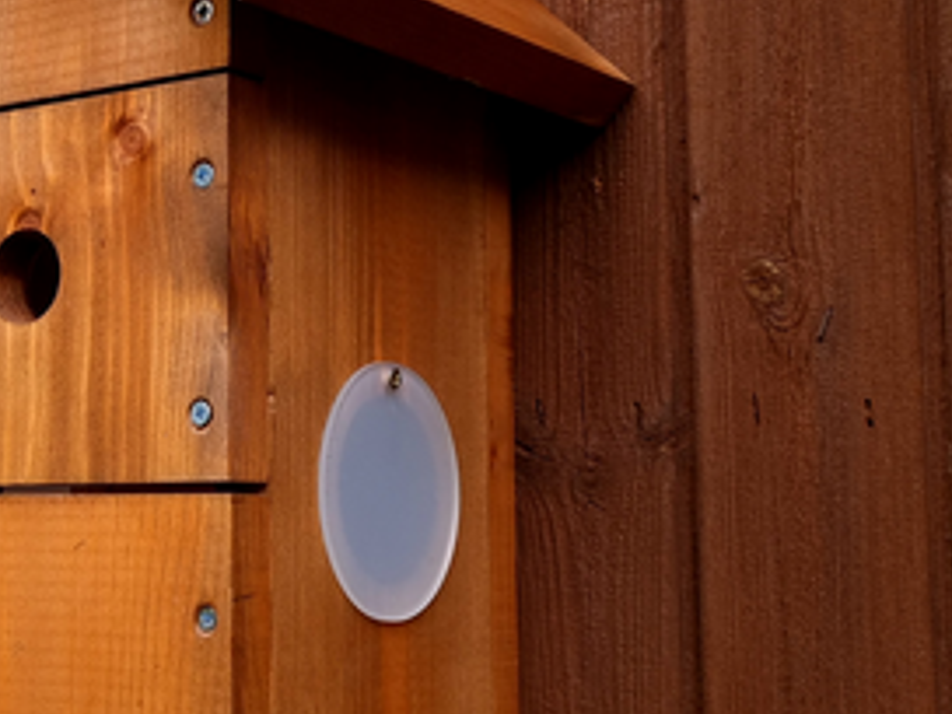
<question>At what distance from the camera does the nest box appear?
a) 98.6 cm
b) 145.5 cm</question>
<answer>a) 98.6 cm</answer>
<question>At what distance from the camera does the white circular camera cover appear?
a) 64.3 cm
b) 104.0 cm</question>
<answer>b) 104.0 cm</answer>
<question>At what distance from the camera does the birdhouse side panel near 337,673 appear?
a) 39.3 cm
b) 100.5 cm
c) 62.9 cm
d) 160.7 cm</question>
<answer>b) 100.5 cm</answer>
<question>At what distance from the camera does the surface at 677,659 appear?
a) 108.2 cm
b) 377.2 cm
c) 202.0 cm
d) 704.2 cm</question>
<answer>a) 108.2 cm</answer>
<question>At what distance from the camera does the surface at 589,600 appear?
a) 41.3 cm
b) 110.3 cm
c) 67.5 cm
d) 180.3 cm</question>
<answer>b) 110.3 cm</answer>
